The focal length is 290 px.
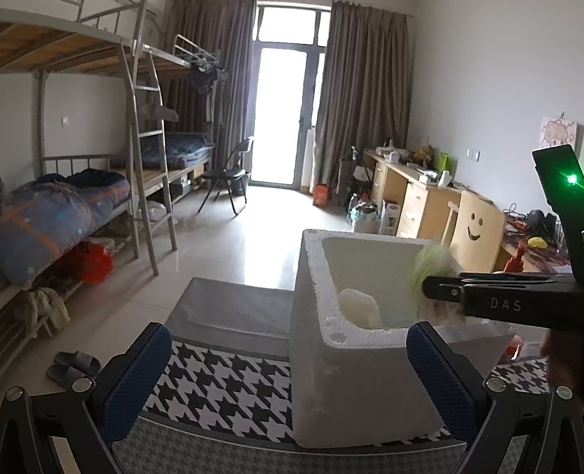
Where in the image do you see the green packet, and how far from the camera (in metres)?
(427, 264), 0.239 metres

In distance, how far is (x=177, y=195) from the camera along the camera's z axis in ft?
9.373

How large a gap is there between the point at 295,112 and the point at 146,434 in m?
3.834

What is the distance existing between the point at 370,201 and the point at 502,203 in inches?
53.43

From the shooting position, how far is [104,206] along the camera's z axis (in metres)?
1.312

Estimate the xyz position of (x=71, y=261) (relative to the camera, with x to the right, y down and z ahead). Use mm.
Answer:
(-1285, 135, 1291)

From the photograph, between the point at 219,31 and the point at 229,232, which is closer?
the point at 229,232

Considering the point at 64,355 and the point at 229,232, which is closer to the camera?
the point at 64,355

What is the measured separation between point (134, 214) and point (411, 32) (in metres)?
3.921

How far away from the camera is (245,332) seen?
380 mm

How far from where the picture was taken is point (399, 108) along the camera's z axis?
3294 mm

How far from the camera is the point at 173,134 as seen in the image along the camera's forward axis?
10.843 feet

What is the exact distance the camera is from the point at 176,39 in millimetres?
1804

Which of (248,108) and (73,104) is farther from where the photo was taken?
(248,108)

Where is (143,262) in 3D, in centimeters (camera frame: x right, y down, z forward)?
(-104.8, 18.0, 181.4)

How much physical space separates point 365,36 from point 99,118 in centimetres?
331.7

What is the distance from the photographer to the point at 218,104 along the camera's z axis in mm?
3182

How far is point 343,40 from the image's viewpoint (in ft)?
9.764
